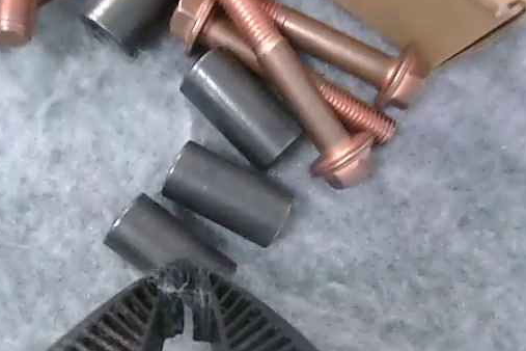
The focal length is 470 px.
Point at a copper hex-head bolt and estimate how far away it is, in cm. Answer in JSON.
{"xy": [397, 77], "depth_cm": 14.1}
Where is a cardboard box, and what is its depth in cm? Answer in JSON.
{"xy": [441, 2], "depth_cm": 12.5}
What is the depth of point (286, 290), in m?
0.144
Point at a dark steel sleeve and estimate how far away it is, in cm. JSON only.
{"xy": [233, 196], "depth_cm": 13.0}
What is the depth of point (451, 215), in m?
0.151
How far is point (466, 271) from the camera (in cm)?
14.9
